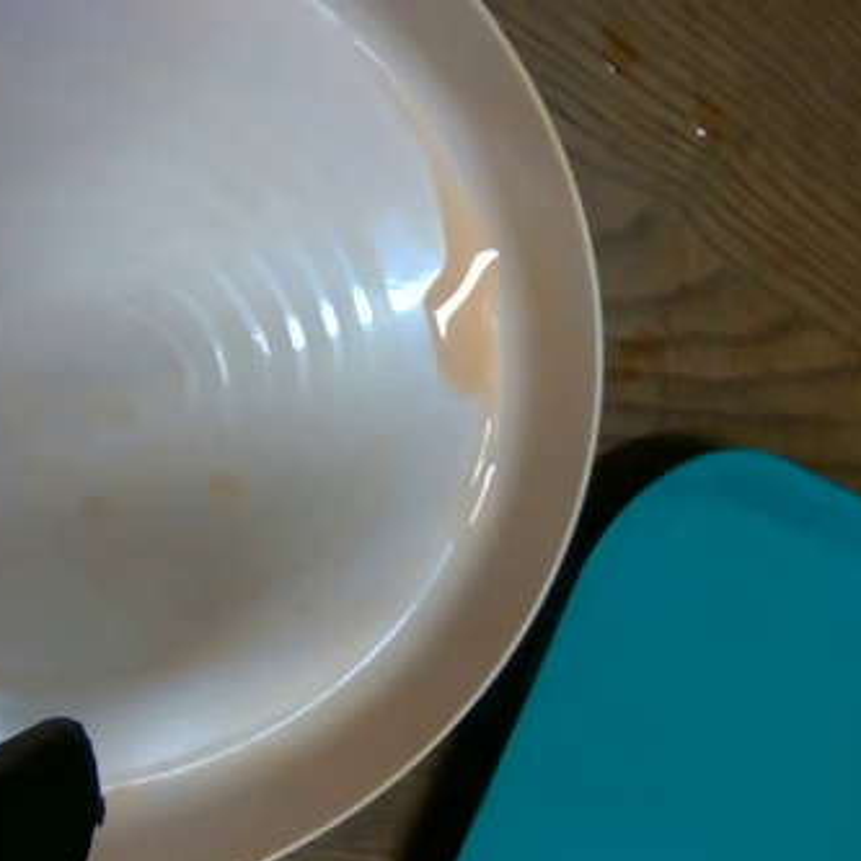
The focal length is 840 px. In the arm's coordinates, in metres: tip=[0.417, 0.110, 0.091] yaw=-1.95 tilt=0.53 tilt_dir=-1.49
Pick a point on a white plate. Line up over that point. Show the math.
White plate: pixel (60, 389)
Going straight down, the gripper lands at: (285, 529)
Offset right in the image ≈ -0.040 m
Offset up in the image ≈ 0.032 m
Image right, in the arm's axes = (cos(yaw), sin(yaw)) = (cos(-1.95), sin(-1.95)) = (-0.370, -0.929)
Image up, in the arm's axes = (-sin(yaw), cos(yaw)) = (0.929, -0.370)
Move = offset right × image right + offset up × image up = -0.040 × (-0.370, -0.929) + 0.032 × (0.929, -0.370) = (0.045, 0.025) m
Goal = tip + move = (0.417, 0.110) + (0.045, 0.025) = (0.462, 0.135) m
Distance to move = √(0.045² + 0.025²) = 0.051 m
Already lined up (within 0.02 m)? 0.051 ≥ 0.02, so no
